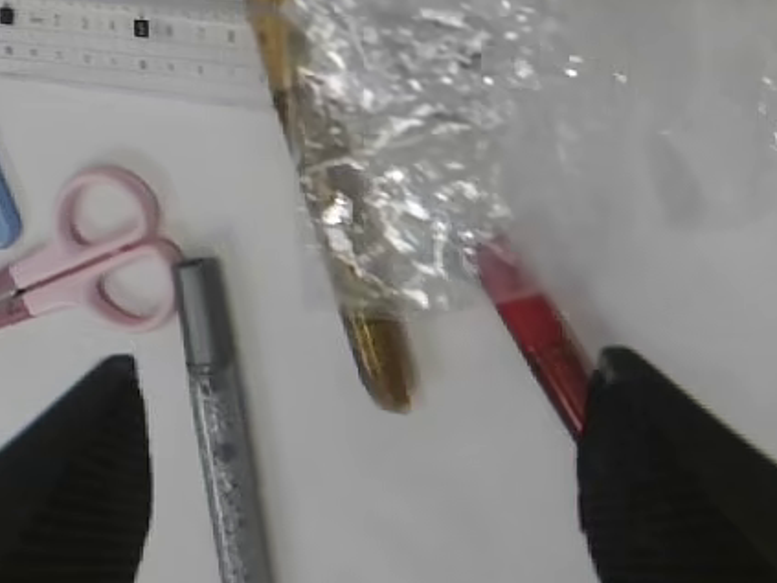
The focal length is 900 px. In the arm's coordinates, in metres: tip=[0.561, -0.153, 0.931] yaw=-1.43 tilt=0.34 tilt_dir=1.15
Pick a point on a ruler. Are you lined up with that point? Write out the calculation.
Ruler: at (182, 46)
Where the gripper would land: (491, 159)
Gap right in the image ≈ -0.091 m
Gap up in the image ≈ 0.029 m
Image right, in the arm's axes = (cos(yaw), sin(yaw)) = (cos(-1.43), sin(-1.43)) = (0.140, -0.990)
Image up, in the arm's axes = (-sin(yaw), cos(yaw)) = (0.990, 0.140)
Move = gap right × image right + gap up × image up = -0.091 × (0.140, -0.990) + 0.029 × (0.990, 0.140) = (0.016, 0.094) m
Target = tip + move = (0.561, -0.153) + (0.016, 0.094) = (0.577, -0.059) m
Distance to move = √(0.016² + 0.094²) = 0.095 m
Lined up (within 0.02 m)? 0.095 ≥ 0.02, so no
